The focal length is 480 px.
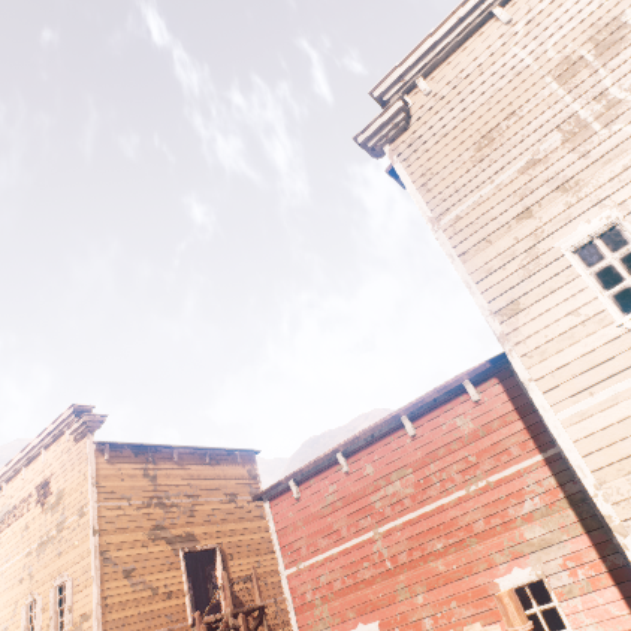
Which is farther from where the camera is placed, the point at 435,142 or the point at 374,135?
the point at 374,135

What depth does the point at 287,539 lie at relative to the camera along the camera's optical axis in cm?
1320

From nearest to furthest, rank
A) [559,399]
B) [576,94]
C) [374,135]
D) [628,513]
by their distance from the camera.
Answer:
1. [628,513]
2. [559,399]
3. [576,94]
4. [374,135]

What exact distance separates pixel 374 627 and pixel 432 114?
11.4m

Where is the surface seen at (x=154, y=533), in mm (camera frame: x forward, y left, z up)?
(17172, 5672, -7631)

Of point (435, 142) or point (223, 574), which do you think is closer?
point (435, 142)

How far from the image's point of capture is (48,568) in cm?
1678

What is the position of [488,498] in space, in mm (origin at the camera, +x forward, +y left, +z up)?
(10202, -3619, -3815)

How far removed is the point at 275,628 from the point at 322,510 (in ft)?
30.5

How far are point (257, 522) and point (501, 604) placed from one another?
18.2 metres

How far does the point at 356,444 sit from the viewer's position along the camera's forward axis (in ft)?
41.0

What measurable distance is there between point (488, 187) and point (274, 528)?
10.5 m

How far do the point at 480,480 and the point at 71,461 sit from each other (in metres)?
14.6

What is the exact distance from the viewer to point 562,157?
7.94 metres

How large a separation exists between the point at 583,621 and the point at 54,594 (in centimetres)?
1567

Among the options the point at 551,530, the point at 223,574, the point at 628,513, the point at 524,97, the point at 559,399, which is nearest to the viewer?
the point at 628,513

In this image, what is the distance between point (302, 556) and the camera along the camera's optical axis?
12.8 metres

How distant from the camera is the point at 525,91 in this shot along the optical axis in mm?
8668

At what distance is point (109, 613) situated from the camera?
580 inches

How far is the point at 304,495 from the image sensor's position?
13194 millimetres

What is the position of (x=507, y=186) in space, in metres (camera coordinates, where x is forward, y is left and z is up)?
(8.45, -3.42, 2.32)

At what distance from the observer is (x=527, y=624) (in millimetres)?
4219

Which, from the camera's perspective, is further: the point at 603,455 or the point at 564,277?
the point at 564,277
